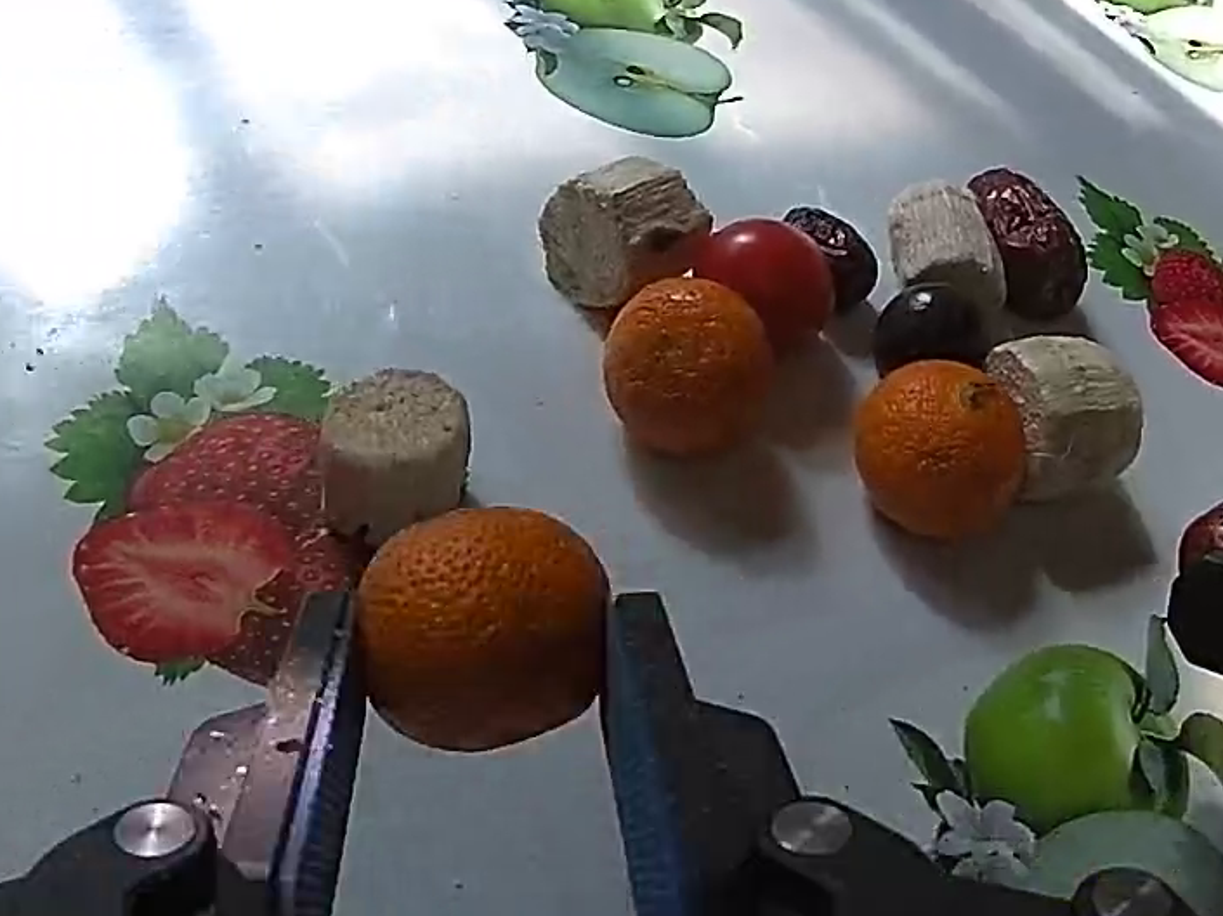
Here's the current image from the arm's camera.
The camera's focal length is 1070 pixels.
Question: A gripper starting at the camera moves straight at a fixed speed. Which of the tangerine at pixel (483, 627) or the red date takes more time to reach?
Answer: The red date.

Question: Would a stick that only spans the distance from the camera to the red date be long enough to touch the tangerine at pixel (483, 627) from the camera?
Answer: Yes.

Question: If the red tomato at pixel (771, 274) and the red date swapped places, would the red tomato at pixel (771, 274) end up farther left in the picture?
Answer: No.

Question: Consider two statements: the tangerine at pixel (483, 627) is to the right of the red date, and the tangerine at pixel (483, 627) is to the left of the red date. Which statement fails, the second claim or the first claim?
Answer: The first claim.

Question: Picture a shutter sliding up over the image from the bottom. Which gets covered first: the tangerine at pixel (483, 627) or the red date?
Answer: The tangerine.

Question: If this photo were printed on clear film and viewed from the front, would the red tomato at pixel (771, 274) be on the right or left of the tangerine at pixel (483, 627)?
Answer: Right.

